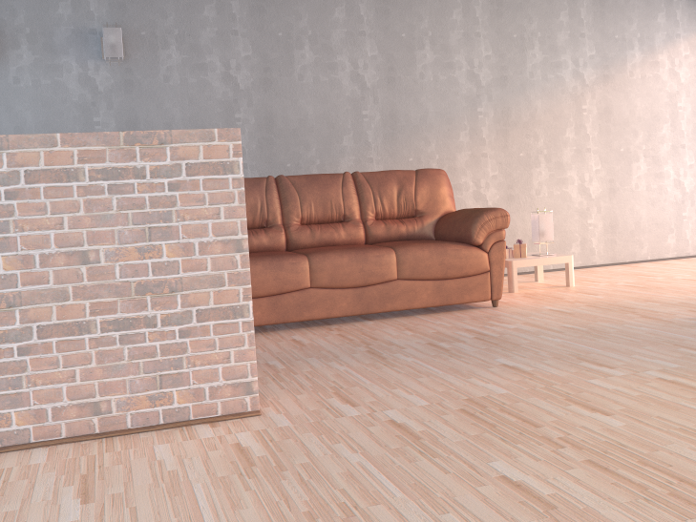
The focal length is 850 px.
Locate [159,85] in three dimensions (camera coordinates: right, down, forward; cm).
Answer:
(-144, -135, 655)

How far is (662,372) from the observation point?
11.0 ft

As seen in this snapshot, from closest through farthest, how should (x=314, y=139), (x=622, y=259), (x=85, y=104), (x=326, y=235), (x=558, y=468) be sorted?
(x=558, y=468), (x=326, y=235), (x=85, y=104), (x=314, y=139), (x=622, y=259)

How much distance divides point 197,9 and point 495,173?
9.34ft

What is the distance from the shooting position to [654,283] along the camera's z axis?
20.3 ft

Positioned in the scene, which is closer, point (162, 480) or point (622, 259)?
point (162, 480)

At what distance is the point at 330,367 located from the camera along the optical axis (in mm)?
3946

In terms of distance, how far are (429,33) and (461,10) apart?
1.22 feet

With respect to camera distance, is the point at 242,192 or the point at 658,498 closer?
the point at 658,498

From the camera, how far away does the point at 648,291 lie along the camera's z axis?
5793 mm

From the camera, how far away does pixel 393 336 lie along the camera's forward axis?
4.69m

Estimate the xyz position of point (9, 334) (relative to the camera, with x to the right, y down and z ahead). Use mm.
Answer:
(-1127, 243, 2915)

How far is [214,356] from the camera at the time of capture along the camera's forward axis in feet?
10.2

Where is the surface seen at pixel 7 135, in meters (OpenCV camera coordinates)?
(-1.13, -0.42, 2.88)

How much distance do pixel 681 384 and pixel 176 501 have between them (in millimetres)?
1918

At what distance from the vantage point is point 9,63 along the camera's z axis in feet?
20.5

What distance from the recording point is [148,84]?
652 centimetres

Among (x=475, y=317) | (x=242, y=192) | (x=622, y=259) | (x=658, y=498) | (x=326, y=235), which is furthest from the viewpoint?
(x=622, y=259)

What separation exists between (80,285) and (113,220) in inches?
9.7

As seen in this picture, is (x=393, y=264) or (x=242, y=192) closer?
(x=242, y=192)

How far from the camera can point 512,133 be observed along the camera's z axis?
739 cm

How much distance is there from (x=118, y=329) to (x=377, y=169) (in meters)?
4.30

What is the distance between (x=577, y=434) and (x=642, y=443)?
0.21 meters
